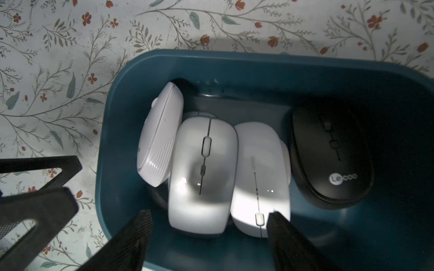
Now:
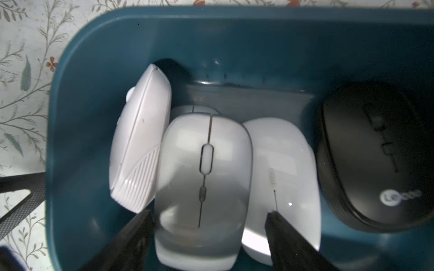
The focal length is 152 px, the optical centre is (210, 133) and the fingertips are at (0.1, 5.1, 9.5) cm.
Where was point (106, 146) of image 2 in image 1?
[135, 138]
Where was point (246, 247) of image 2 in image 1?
[233, 218]
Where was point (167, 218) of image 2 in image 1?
[177, 188]
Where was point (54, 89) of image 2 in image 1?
[109, 99]
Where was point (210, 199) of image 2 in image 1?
[208, 174]
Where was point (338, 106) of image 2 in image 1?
[302, 114]
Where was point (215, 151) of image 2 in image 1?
[212, 141]
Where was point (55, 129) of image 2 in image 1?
[106, 125]
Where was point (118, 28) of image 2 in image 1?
[153, 62]
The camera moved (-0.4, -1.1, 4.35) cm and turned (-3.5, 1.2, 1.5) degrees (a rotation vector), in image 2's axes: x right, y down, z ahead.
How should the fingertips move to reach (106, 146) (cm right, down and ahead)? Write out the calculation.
Match in image 1: (135, 138)
Lens distortion: small
Without the rotation = (135, 138) rotated by (3.5, -1.2, -1.5) degrees = (131, 131)
Parallax in x = 131 - 106 = 25 px
Pixels from centre = 131 - 210 = -79 px
Depth = (focal length * move right - pixels from centre * move ahead) / parallax = (152 * (-0.4) - (-79) * 4.35) / 25 = (-60.8 - (-343.65)) / 25 = 282.85 / 25 = 11.3 cm
Right of the camera = (x - centre x) * depth / focal length = (106 - 210) * 11.3 / 152 = -7.7 cm
Down from the camera = (y - centre y) * depth / focal length = (146 - 133) * 11.3 / 152 = 1.0 cm
Offset = (right, down, depth) - fingertips = (-7.7, 1.0, 11.3) - (0.1, 5.1, 9.5) = (-7.8, -4.1, 1.8) cm
Between the fingers? no
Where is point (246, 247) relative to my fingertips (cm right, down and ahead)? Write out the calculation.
Match in image 1: (233, 218)
Lens distortion: small
Without the rotation = (233, 218) rotated by (3.5, -1.2, -1.5) degrees = (231, 205)
Parallax in y = 205 - 247 = -42 px
Pixels from centre = 205 - 133 = 72 px
Depth = (focal length * move down - pixels from centre * move ahead) / parallax = (152 * (-1.1) - 72 * 4.35) / (-42) = (-167.2 - 313.2) / (-42) = -480.4 / (-42) = 11.4 cm
Right of the camera ~ 2.6 cm
Down from the camera ~ 8.0 cm
Offset = (right, down, depth) - fingertips = (2.6, 8.0, 11.4) - (0.1, 5.1, 9.5) = (2.5, 2.9, 1.9) cm
Between the fingers? no
